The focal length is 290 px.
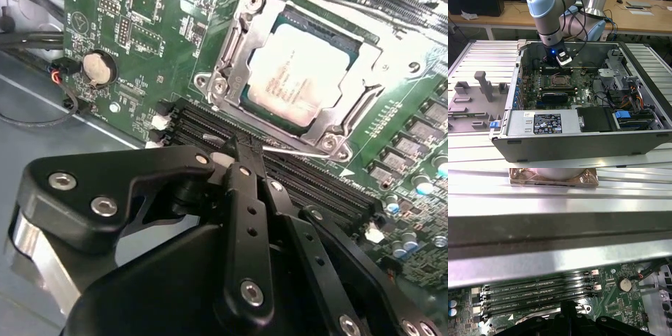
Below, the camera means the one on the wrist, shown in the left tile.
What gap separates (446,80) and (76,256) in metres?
0.17

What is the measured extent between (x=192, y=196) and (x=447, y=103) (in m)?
0.13

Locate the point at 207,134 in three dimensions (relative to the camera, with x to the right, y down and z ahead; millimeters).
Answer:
(-11, -21, 186)

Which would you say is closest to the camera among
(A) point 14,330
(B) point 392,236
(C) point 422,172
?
(A) point 14,330

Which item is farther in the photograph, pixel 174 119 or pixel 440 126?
pixel 174 119

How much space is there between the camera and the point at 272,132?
174 mm

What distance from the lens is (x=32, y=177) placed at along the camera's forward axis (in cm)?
6.6

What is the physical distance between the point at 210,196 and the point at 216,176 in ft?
0.03

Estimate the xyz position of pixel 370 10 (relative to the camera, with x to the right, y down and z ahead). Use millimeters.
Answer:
(65, -70, 127)

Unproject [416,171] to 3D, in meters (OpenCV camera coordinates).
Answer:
(0.108, 0.002, 0.160)

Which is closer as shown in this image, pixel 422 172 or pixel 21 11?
pixel 422 172

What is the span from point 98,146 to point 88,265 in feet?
0.47

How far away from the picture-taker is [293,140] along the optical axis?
0.17 m

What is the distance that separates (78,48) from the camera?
18.5cm

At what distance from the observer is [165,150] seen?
0.10 meters

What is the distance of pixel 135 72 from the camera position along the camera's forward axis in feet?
0.59

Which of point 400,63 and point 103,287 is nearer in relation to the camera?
point 103,287

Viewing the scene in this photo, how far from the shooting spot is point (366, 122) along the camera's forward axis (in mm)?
155

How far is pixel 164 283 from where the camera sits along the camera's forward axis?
63 millimetres

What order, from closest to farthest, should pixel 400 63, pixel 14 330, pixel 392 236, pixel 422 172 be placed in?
pixel 14 330
pixel 400 63
pixel 422 172
pixel 392 236

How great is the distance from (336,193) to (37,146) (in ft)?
0.61

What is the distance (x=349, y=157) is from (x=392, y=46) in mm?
61

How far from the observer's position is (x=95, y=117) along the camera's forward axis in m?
0.21
